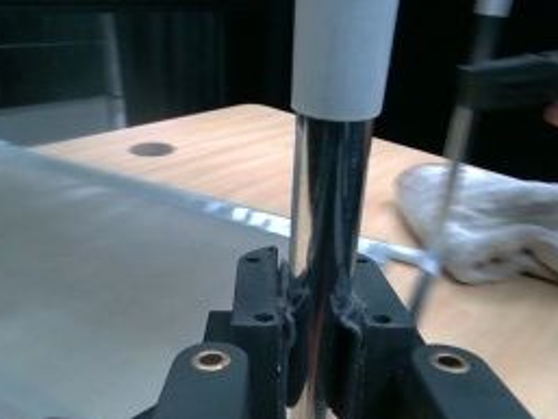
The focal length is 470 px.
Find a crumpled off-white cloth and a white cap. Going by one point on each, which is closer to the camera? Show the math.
Crumpled off-white cloth: pixel (533, 229), depth: about 33.8 cm
White cap: pixel (344, 55), depth: about 6.4 cm
Compare the depths: 6.4 < 33.8
Answer: white cap
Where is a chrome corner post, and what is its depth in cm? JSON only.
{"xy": [324, 218], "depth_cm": 7.6}
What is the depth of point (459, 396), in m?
0.06
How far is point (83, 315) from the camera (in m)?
0.28
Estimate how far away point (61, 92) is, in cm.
172.9
